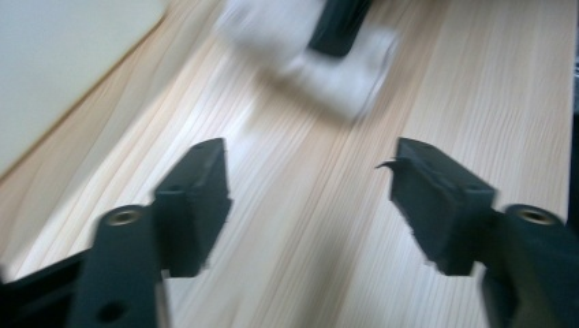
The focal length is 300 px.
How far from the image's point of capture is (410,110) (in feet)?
0.564

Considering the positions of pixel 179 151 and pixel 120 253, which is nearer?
pixel 120 253

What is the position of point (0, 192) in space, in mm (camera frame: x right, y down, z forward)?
(-156, 15, 159)

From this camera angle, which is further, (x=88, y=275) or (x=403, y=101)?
(x=403, y=101)

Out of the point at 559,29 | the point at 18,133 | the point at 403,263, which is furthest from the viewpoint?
the point at 559,29

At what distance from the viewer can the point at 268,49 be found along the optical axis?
0.172 meters

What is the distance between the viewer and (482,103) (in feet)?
0.563

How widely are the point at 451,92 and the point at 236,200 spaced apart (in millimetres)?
140

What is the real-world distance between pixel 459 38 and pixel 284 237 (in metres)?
0.174

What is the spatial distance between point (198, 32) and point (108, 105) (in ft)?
0.261

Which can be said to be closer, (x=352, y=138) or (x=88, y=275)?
(x=88, y=275)

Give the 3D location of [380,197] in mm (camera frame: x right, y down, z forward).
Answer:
(45, 17, 148)

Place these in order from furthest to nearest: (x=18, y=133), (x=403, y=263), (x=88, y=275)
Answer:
(x=18, y=133), (x=403, y=263), (x=88, y=275)

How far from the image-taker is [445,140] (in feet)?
0.531

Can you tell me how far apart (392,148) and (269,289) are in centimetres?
9.6

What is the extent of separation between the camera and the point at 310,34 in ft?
0.545

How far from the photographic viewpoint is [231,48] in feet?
0.659

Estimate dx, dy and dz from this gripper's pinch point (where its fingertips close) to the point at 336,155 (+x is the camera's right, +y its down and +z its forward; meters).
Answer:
(0.015, -0.007, 0.049)

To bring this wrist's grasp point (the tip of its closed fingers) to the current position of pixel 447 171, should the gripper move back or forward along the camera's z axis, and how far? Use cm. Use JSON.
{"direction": "back", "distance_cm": 3.6}

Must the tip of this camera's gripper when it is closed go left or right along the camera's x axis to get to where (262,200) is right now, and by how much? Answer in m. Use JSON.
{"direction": "left", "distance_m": 0.023}

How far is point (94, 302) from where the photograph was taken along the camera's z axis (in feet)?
0.167

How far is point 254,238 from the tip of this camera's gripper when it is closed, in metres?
0.053

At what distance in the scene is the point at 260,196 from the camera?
152mm

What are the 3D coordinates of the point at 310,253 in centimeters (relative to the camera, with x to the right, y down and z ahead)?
(1.0, 4.1, 13.8)

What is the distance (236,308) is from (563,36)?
10.10 inches

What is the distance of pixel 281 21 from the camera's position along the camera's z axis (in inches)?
6.64
